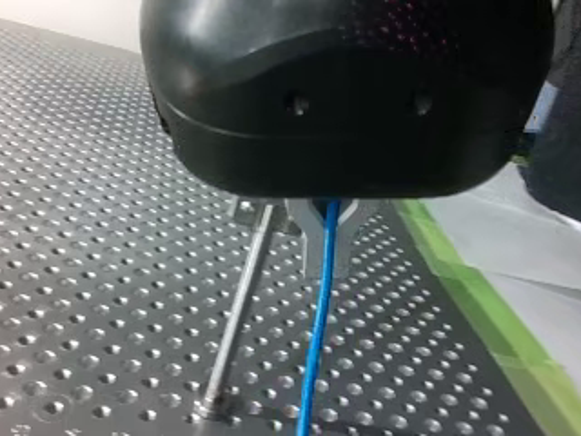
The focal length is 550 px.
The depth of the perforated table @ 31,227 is 35.0 cm.
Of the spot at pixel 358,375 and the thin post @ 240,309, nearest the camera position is the thin post @ 240,309.
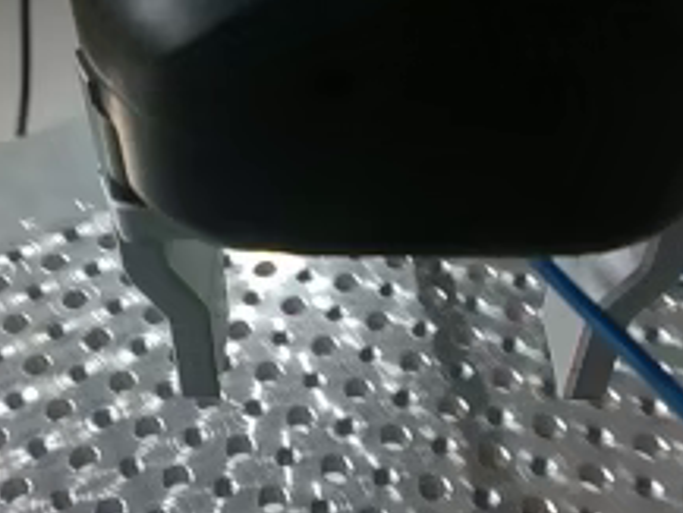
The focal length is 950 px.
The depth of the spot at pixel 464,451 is 27.2 cm.
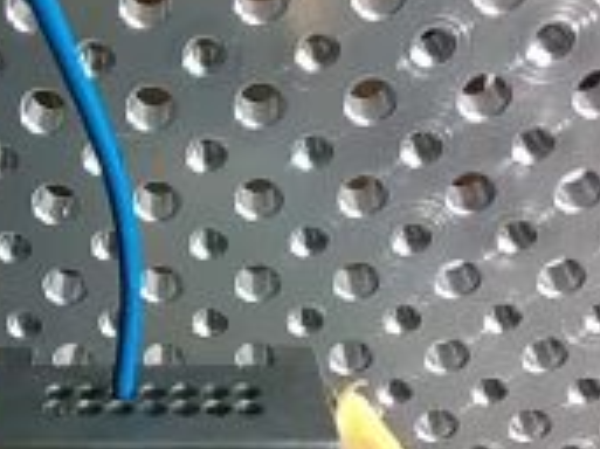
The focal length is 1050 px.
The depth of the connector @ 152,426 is 11.9 cm.
